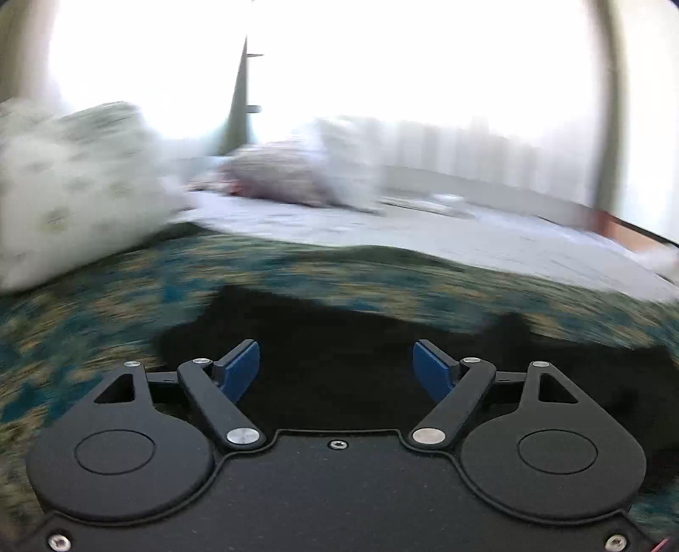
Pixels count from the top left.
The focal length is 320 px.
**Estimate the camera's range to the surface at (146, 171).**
0.55 meters.

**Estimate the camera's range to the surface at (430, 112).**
1.49 meters.

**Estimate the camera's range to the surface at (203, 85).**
1.44 meters.

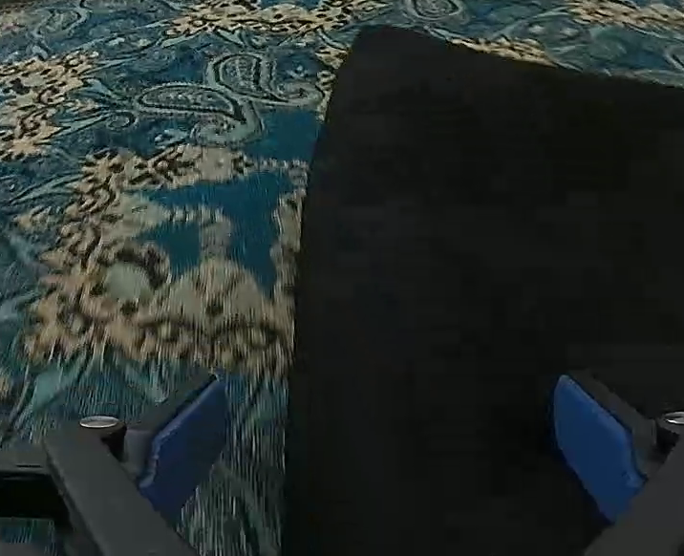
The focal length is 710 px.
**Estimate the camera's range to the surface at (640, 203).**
0.21 meters.

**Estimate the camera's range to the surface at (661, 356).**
0.18 meters.

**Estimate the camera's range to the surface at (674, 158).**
0.22 meters.

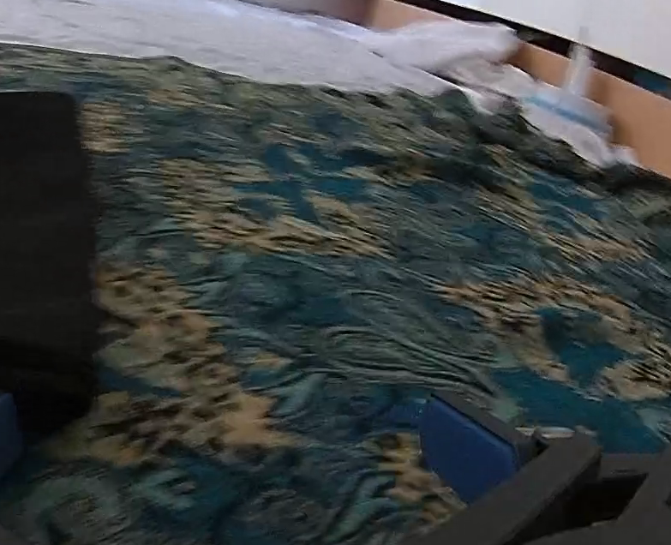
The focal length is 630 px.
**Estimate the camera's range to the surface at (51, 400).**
0.14 meters.

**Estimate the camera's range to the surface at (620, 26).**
0.94 meters.

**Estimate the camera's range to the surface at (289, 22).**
1.21 meters.

